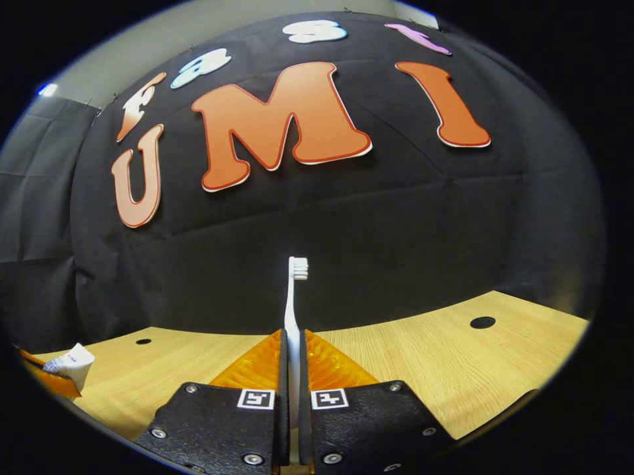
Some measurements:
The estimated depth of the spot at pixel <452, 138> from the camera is 32 cm.
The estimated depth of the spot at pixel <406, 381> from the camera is 19 cm.
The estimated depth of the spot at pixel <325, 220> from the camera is 38 cm.
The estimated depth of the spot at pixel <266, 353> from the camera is 10 cm.
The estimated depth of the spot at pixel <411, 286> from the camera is 38 cm.
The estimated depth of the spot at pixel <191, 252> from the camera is 41 cm.
